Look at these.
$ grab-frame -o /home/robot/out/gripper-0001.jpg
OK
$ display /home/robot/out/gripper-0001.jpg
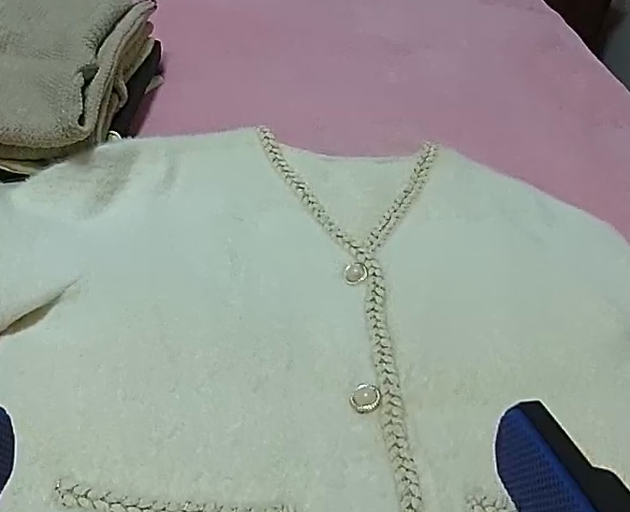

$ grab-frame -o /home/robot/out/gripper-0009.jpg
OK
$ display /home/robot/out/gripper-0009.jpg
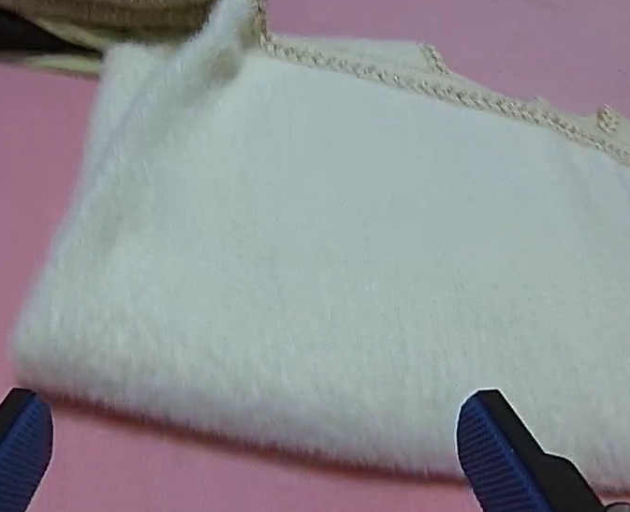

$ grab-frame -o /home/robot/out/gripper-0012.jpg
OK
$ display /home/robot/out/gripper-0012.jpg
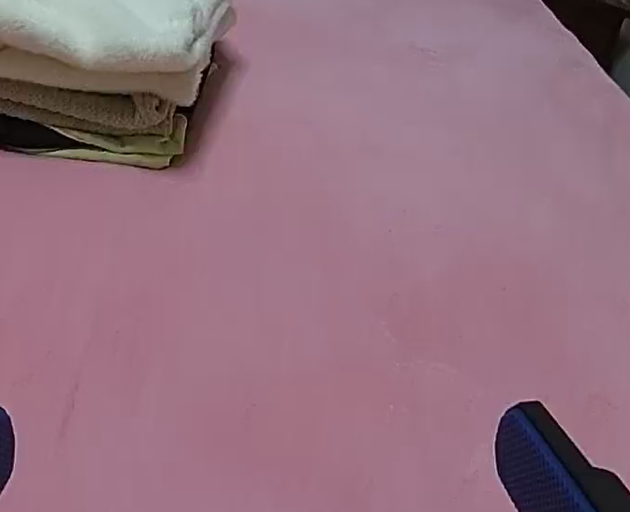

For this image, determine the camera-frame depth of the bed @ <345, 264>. Approximately 50 centimetres
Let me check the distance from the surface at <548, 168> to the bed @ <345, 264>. Approximately 36 centimetres
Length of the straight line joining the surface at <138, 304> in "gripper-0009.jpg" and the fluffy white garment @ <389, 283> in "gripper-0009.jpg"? Approximately 11 centimetres
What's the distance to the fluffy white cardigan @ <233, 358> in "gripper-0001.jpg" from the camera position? Approximately 41 centimetres
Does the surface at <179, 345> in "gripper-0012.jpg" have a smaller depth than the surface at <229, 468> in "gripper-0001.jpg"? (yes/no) No
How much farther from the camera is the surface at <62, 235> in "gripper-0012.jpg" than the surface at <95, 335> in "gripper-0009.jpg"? 27 centimetres
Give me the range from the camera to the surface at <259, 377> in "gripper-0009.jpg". Approximately 20 centimetres
